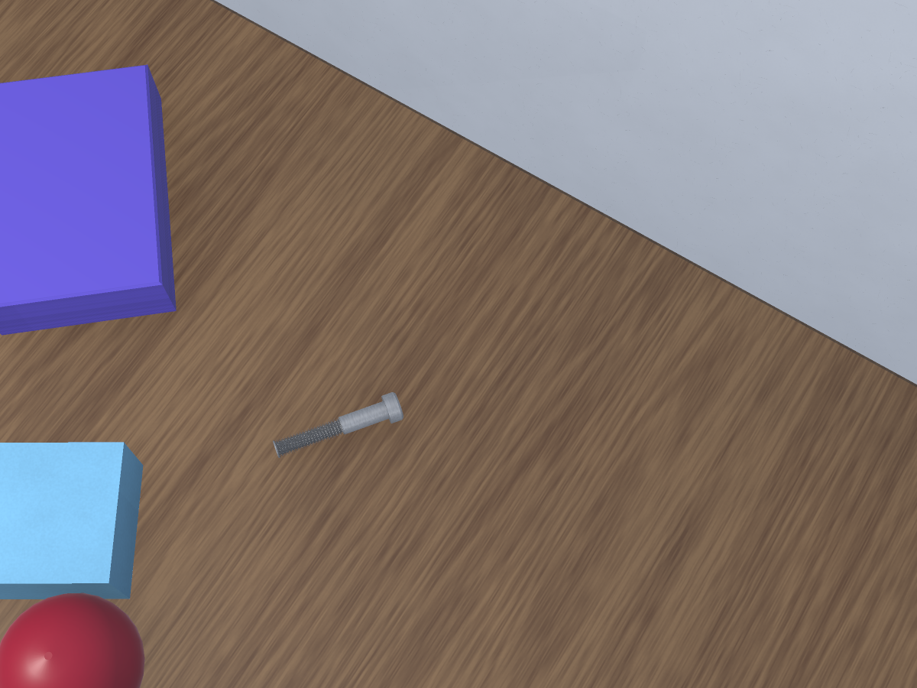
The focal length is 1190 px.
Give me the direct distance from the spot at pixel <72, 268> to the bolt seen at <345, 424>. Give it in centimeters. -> 9.9
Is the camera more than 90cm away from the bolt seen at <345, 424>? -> No.
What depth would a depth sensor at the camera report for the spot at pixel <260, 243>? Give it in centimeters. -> 40.3
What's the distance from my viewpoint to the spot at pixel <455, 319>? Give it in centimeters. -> 39.3
